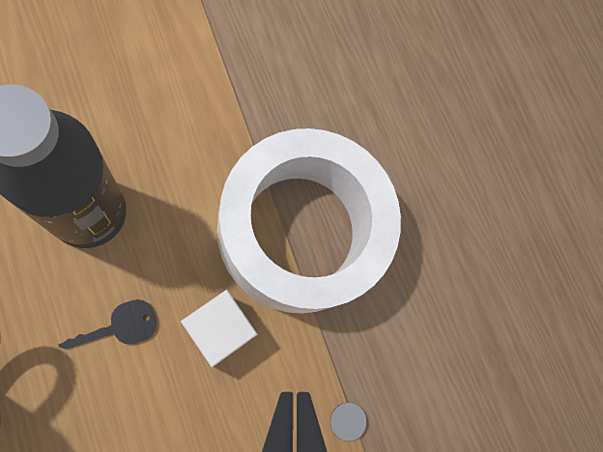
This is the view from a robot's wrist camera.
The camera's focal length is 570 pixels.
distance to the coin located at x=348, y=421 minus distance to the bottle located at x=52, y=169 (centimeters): 13
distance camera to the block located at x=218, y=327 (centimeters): 34
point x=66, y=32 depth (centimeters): 39
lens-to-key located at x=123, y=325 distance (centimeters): 36
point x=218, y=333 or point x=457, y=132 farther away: point x=457, y=132
